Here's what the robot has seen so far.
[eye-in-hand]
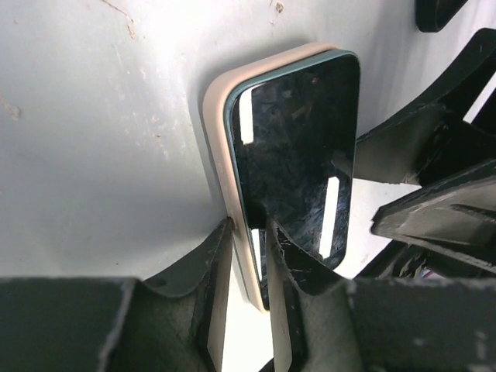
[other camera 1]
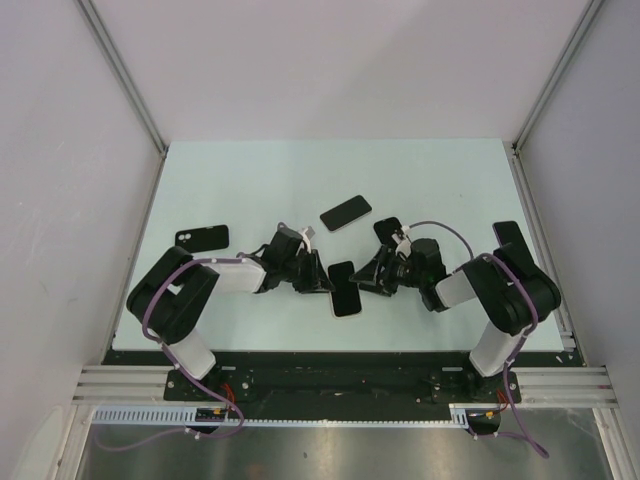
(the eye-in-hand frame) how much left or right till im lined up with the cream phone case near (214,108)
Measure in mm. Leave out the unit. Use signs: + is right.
-11

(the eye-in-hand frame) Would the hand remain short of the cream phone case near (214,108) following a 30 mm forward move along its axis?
No

